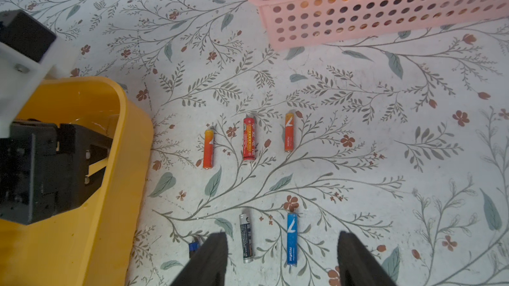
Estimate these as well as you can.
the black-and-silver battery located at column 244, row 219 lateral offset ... left by 4.0 cm
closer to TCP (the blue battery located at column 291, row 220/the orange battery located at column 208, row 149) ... the blue battery
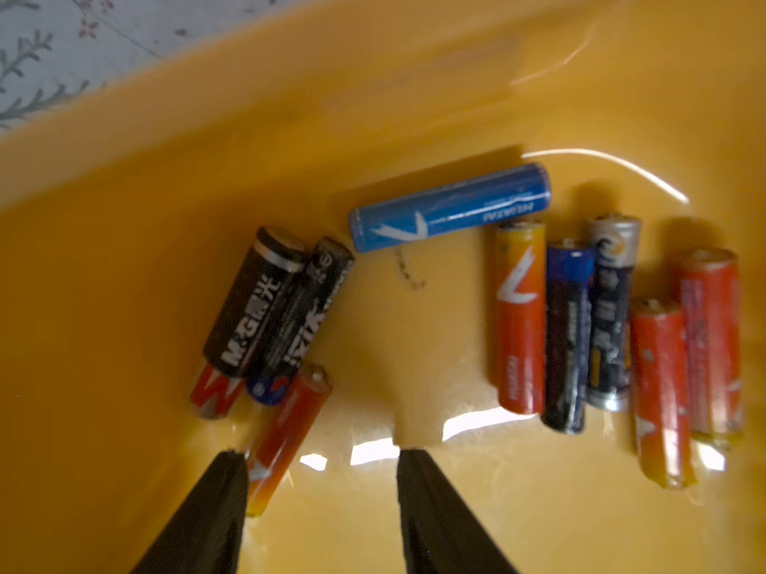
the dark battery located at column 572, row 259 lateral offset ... right by 5.3 cm
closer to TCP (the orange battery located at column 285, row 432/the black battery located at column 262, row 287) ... the orange battery
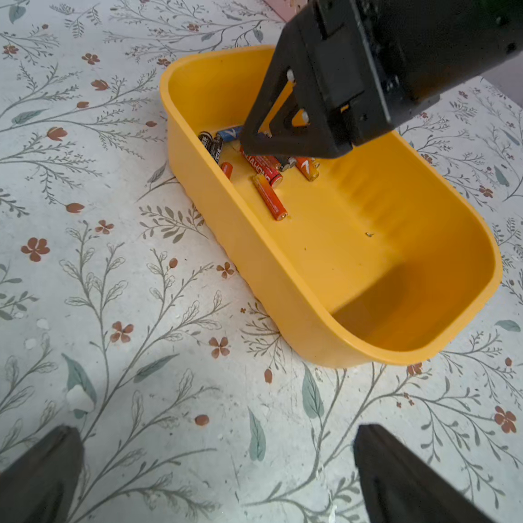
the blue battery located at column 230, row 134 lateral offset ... right by 0.4 cm
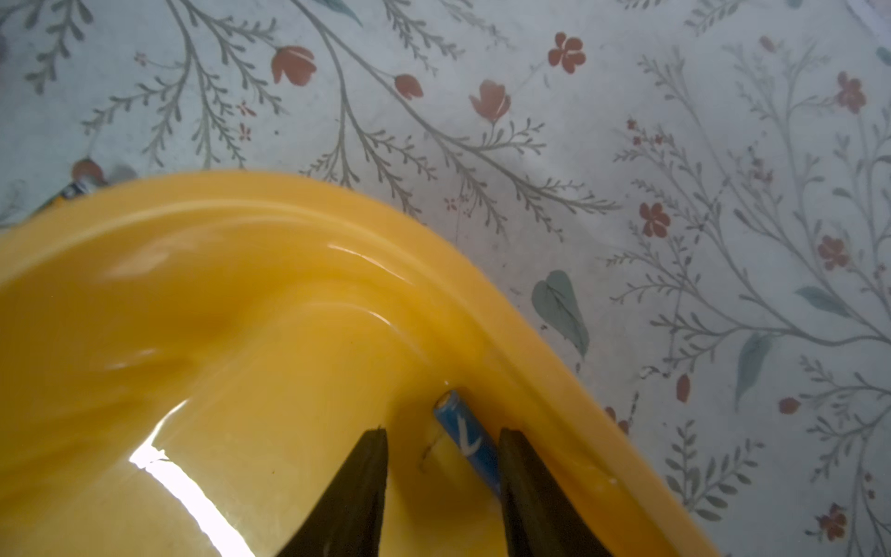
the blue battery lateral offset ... right by 0.5 cm
